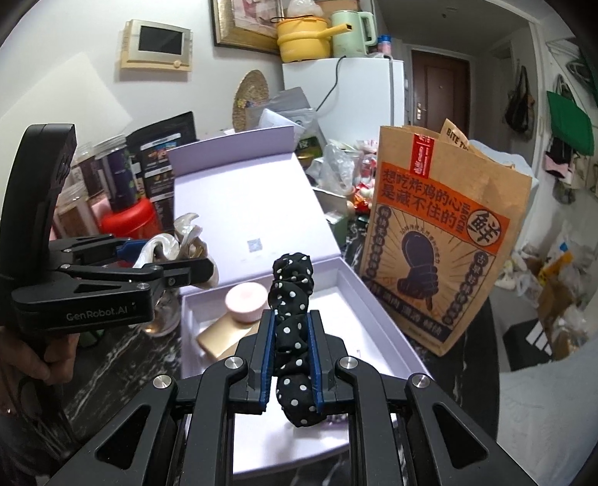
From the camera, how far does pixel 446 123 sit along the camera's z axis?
0.610 ft

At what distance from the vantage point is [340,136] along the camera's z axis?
0.912 m

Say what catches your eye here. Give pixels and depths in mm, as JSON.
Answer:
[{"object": "pink cap", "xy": [243, 302], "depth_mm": 256}, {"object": "clip", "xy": [169, 253], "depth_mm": 156}, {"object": "brown paper bag", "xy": [442, 253], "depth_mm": 201}, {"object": "black polka-dot scrunchie", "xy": [291, 298], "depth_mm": 119}]

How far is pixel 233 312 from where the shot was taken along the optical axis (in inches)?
9.82

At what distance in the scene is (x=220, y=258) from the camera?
0.996ft

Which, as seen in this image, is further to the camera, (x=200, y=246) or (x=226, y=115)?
(x=226, y=115)

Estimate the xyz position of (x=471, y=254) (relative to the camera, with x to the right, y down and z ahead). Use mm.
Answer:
(158, 9, 175)

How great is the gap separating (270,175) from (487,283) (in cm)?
34.4

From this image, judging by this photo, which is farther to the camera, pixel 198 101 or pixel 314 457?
pixel 198 101

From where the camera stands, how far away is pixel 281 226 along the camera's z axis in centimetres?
33.6

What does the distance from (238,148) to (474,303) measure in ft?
1.330

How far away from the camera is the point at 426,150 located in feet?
0.579

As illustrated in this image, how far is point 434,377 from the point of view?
21.4 centimetres

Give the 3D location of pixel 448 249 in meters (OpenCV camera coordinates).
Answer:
(0.143, 0.005, 0.195)

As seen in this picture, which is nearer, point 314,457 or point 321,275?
point 314,457

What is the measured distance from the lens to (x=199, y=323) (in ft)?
0.981

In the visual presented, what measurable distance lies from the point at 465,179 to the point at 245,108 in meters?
0.618

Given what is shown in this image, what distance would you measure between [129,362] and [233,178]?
0.332 metres
